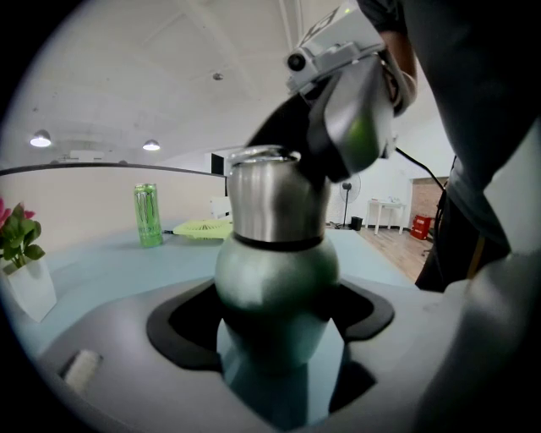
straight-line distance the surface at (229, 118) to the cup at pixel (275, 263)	4.3 m
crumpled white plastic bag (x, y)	crumpled white plastic bag not visible
